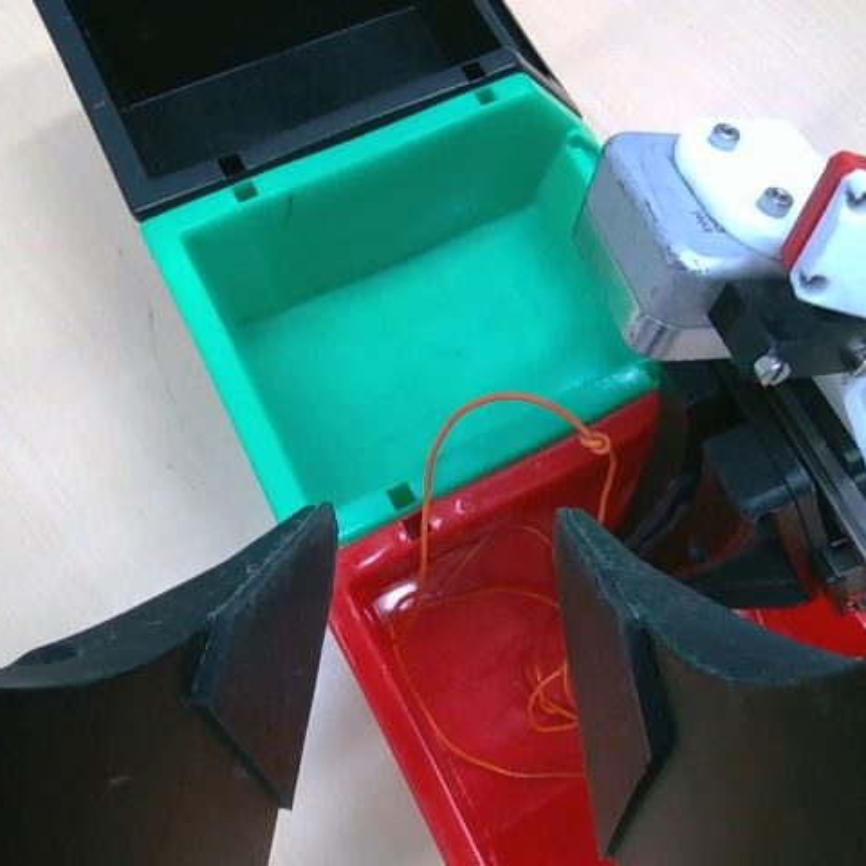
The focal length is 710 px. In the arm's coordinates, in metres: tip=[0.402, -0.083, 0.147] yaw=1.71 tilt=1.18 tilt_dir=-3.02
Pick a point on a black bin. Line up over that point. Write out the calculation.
Black bin: pixel (202, 94)
Spot straight below the gripper: (438, 563)
Error right in the image ≈ -0.108 m
Error up in the image ≈ 0.211 m
Image right, in the arm's axes = (cos(yaw), sin(yaw)) = (cos(1.71), sin(1.71)) = (-0.139, 0.990)
Image up, in the arm's axes = (-sin(yaw), cos(yaw)) = (-0.990, -0.139)
Move = error right × image right + error up × image up = -0.108 × (-0.139, 0.990) + 0.211 × (-0.990, -0.139) = (-0.194, -0.136) m
Target = tip + move = (0.402, -0.083) + (-0.194, -0.136) = (0.208, -0.219) m
Distance to move = √((-0.194)² + (-0.136)²) = 0.237 m
Lined up already (within 0.02 m)? 0.237 ≥ 0.02, so no
